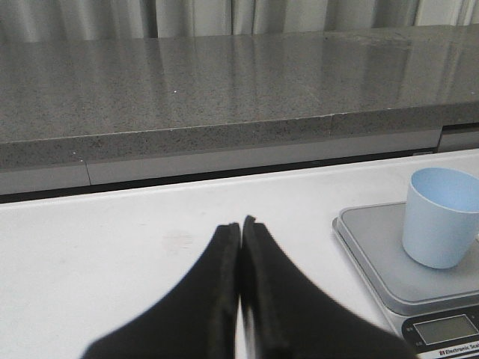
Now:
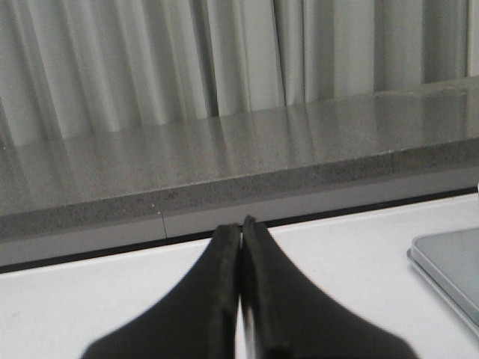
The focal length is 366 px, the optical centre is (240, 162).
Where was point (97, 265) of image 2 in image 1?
[10, 214]
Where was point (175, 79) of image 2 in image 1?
out of view
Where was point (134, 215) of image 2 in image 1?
[52, 161]
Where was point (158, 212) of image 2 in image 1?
[80, 160]
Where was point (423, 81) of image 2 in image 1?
[373, 24]
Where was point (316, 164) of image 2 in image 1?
[257, 122]
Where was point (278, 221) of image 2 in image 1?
[212, 173]
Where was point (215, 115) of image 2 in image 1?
[154, 36]
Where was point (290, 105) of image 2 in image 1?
[236, 35]
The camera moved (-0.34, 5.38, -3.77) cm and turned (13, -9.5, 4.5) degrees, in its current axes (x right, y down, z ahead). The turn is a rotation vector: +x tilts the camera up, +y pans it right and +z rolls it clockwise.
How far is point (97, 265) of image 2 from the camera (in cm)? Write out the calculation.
In image 1: (10, 214)
Lens distortion: small
Without the rotation = (10, 214) rotated by (-13, 9.5, -4.5) degrees = (84, 310)
Parallax in y = 310 - 265 = 45 px
Pixels from centre = 310 - 162 = 148 px
Depth = (focal length · move down - pixels from centre · move ahead) / parallax = (366 · 5.38 - 148 · (-3.77)) / 45 = (1969.08 - (-557.96)) / 45 = 2527.04 / 45 = 56.2 cm
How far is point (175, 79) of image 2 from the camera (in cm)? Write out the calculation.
In image 1: out of view, so can't triangulate
Depth by eye ≈ 114.2 cm
